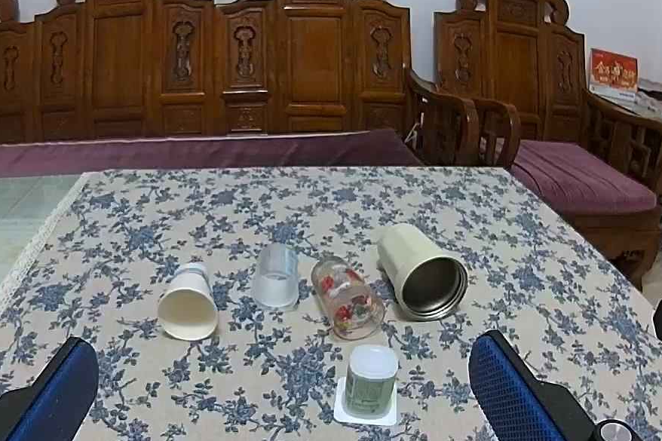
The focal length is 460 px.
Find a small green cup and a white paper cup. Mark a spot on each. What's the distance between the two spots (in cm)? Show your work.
Small green cup: at (371, 382), depth ~ 39.7 cm
White paper cup: at (188, 303), depth ~ 50.8 cm
Difference in the image plane ~ 19.4 cm
Depth difference = 50.8 - 39.7 = 11.1 cm
Straight-line distance = sqrt(difference in the image plane**2 + depth difference**2) = sqrt(19.4**2 + 11.1**2) = 22.4 cm
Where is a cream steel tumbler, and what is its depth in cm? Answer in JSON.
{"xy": [422, 273], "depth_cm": 57.1}
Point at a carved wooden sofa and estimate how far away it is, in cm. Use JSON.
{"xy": [166, 88], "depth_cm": 158.0}
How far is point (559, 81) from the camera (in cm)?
160.5
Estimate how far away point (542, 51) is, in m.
1.580
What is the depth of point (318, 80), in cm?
160.1
